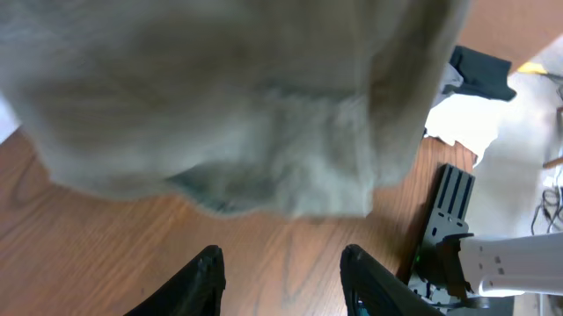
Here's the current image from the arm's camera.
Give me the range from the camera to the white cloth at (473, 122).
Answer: ~59.0 cm
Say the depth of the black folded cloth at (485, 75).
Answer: ~63.5 cm
